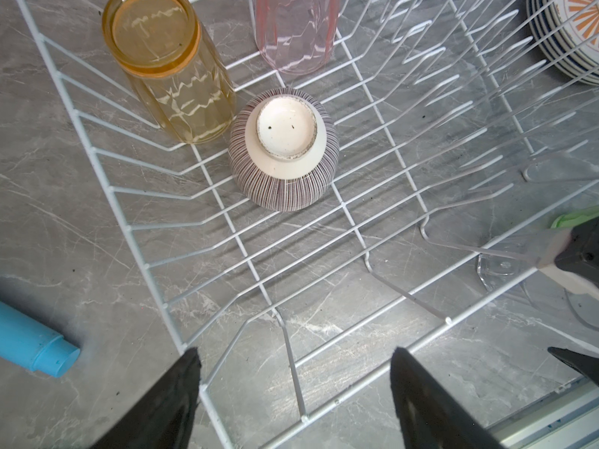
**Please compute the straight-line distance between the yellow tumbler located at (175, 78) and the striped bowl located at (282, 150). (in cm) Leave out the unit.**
8.8

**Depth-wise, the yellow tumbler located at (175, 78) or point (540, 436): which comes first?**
yellow tumbler located at (175, 78)

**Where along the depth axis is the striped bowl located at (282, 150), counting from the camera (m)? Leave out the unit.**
0.205

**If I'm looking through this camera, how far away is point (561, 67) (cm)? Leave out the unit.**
30.7

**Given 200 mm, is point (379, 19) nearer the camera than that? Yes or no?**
No

